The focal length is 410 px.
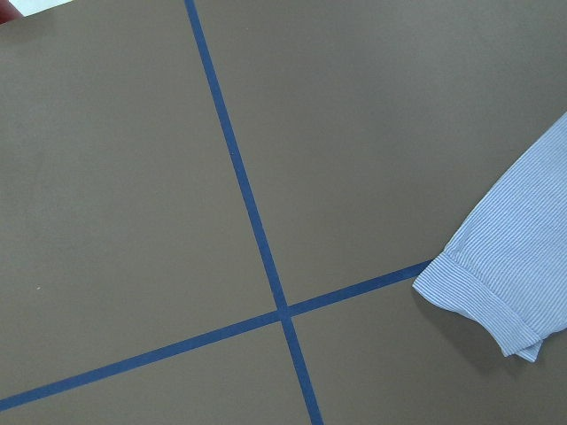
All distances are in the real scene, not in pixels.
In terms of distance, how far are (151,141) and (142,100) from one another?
0.154 ft

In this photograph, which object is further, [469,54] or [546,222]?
[469,54]

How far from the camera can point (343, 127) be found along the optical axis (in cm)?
41.1

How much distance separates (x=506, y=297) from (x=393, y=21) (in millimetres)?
296

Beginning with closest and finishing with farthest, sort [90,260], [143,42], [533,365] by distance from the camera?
[533,365]
[90,260]
[143,42]

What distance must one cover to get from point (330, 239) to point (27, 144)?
32.7 centimetres

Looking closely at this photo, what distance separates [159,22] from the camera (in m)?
0.447

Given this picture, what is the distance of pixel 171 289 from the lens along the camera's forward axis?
0.387 m

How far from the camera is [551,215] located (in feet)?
1.248

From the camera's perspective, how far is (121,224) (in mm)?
402

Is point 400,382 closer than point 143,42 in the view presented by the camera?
Yes

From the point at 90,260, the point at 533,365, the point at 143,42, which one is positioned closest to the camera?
the point at 533,365

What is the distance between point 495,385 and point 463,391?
0.028m

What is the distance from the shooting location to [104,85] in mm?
435

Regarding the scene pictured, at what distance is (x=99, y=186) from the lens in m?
0.412

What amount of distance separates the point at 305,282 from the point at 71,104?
0.306 metres

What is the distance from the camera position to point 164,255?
0.394 metres

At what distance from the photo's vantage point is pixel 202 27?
44.3cm

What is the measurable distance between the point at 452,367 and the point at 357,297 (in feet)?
0.328

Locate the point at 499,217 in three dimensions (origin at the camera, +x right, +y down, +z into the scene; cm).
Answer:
(19.9, 0.2, 38.2)

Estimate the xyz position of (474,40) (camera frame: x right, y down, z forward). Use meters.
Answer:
(0.196, -0.180, 0.423)

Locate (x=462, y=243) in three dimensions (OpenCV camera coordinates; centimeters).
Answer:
(16.3, 2.7, 37.7)
